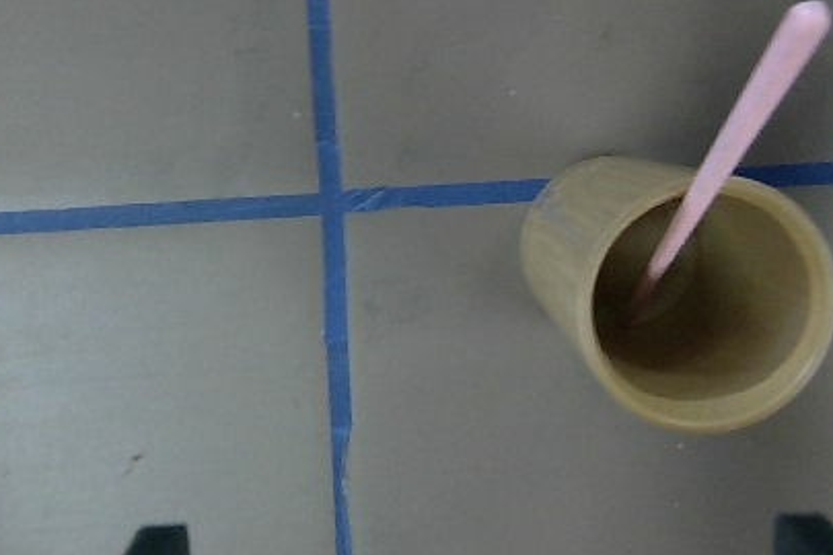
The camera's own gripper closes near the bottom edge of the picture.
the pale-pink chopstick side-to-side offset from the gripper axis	7.5cm to the right.
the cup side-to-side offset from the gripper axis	11.0cm to the right.
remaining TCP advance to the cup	19.7cm.
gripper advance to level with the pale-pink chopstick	5.9cm.
